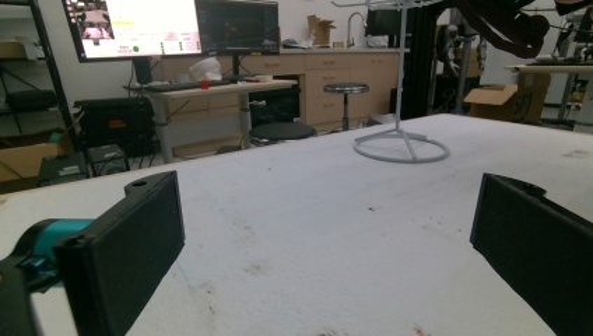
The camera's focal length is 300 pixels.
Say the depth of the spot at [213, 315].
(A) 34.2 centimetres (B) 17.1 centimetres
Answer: B
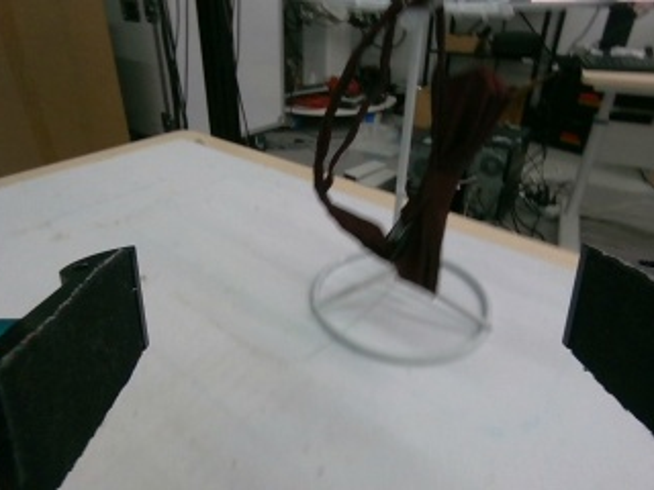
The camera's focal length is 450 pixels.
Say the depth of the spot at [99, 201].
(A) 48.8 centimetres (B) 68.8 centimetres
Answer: A
